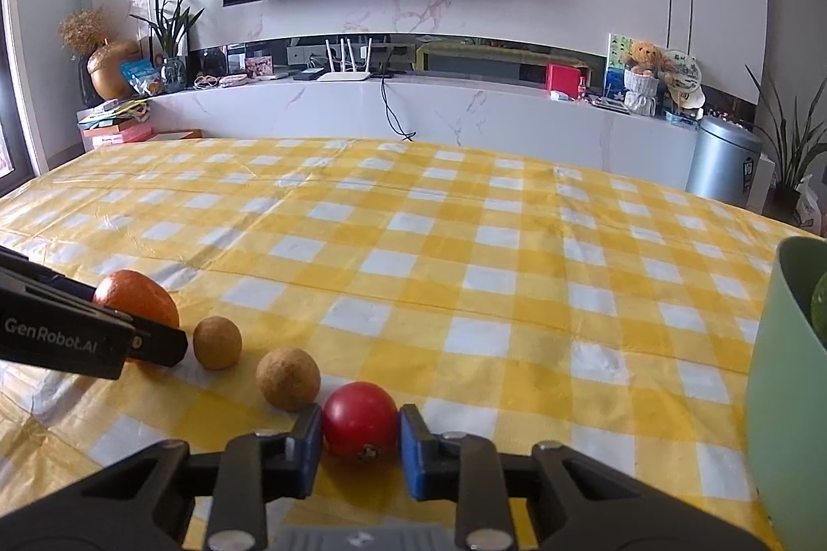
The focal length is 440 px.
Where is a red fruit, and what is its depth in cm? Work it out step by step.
Position in the image: (360, 414)
Endpoints: (360, 381), (360, 458)
Size in the image = 458 - 381 = 77 px
Real size ≈ 2.6 cm
Distance from the camera = focal length · real size / size in the image = 440 · 2.6 / 77 = 14.9 cm
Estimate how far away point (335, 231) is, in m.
0.30
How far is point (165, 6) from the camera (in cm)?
169.5
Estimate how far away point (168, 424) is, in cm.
17.3
